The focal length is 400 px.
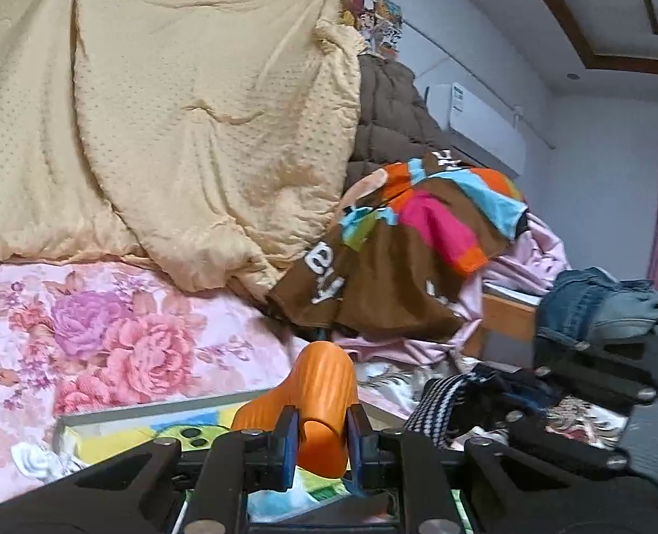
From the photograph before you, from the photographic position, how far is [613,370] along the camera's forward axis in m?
0.166

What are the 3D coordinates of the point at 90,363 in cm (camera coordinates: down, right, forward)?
(12.1, -32.5, 46.4)

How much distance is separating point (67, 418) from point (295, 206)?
0.581 metres

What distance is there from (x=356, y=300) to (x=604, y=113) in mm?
2998

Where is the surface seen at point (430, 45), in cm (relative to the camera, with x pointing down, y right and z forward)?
(-110.1, 49.1, 170.4)

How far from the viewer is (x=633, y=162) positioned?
2.241 meters

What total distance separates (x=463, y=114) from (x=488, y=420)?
1721 mm

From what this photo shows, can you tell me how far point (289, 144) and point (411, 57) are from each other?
116.4 centimetres

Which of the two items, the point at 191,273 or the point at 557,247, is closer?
the point at 191,273

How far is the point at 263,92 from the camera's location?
3.117 ft

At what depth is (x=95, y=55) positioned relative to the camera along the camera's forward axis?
0.736 m

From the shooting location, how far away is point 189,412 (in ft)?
1.496

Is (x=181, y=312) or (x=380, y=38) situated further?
(x=380, y=38)

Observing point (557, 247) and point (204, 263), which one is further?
point (557, 247)

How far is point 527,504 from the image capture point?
58mm

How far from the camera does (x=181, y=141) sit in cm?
88.4

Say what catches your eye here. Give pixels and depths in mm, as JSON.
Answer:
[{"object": "tan quilt", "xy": [158, 138], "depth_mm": 846}, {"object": "floral bedspread", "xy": [51, 335], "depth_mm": 447}, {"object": "brown multicoloured garment", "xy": [404, 250], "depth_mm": 648}, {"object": "grey-rimmed tray", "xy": [147, 413], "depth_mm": 423}]

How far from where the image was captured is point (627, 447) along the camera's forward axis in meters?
0.127
